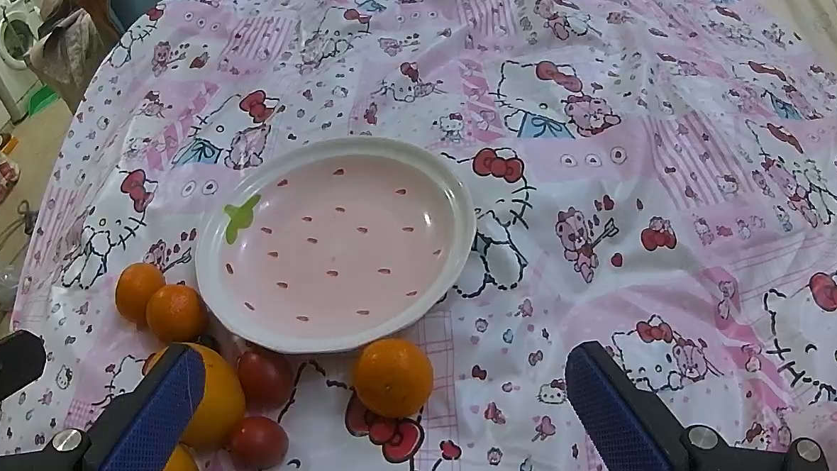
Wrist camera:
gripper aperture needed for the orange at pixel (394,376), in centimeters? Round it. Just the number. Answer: 4
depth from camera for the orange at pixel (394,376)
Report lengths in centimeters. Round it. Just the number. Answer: 21
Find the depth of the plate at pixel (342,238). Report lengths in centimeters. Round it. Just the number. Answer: 33
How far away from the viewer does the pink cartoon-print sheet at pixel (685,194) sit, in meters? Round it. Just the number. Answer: 0.28
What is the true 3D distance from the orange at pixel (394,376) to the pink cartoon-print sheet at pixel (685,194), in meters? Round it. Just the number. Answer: 0.26
